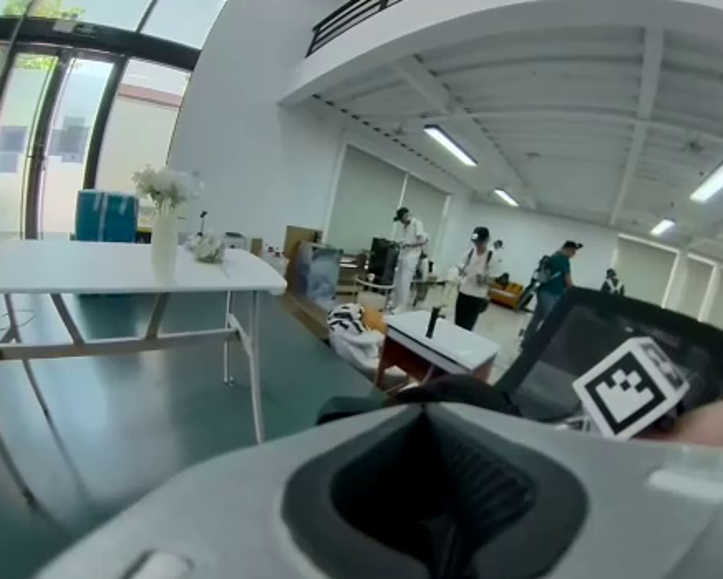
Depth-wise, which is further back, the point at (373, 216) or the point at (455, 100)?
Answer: the point at (373, 216)
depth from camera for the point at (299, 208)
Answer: approx. 3.70 meters
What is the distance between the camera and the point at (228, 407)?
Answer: approx. 1.17 meters
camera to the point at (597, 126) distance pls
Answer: approx. 1.54 meters
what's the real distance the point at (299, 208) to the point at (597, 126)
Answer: approx. 3.92 meters
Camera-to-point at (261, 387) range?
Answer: approx. 1.37 meters
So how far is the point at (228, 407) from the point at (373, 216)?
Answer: approx. 4.09 meters
